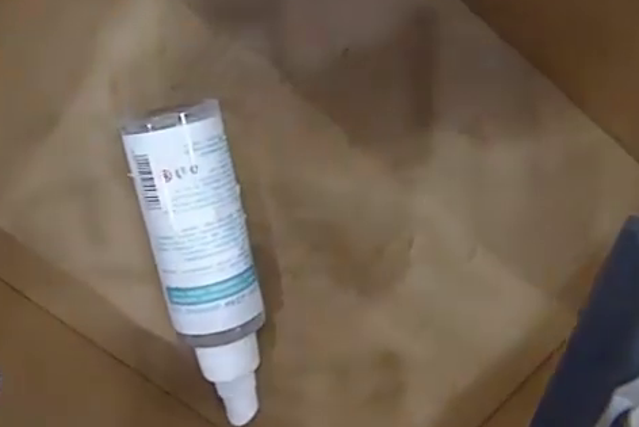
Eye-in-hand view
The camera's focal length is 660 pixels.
Query: Jaw opening for the spray bottle @ (190, 240)? [m] Answer in a sentence.
Result: From the image, the width of the spray bottle @ (190, 240) is estimated at 0.039 m.
